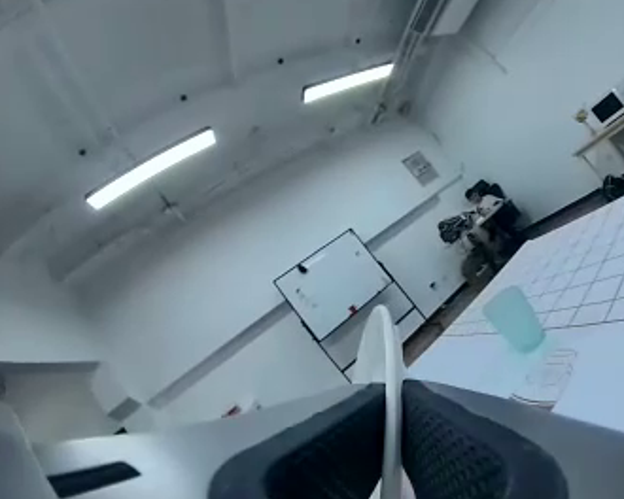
[request] Which one is less deep in the scene, point 375,10 or point 490,123? Use a full sentence.
[reply] The nearer to the camera, of point 375,10 and point 490,123, is point 375,10.
[request] closer to camera: point 182,23 or point 413,135? Use a full sentence.
[reply] Depth-wise, of point 182,23 and point 413,135, the nearer is point 182,23.
[request] camera to point 503,144 distance pls
Use centimeters. Use a full sentence.
[reply] From the lens, point 503,144 is about 323 centimetres away.
[request] If you measured straight from point 503,144 to point 490,123 with a ruler, what would you get? Use centimeters. Use a full sentence.
[reply] Point 490,123 lies at a distance from point 503,144 of about 36 centimetres.
[request] I'd like the distance from the camera to point 197,167. Use centimeters. Use a full sentence.
[reply] Point 197,167 has a depth from the camera of 351 centimetres.
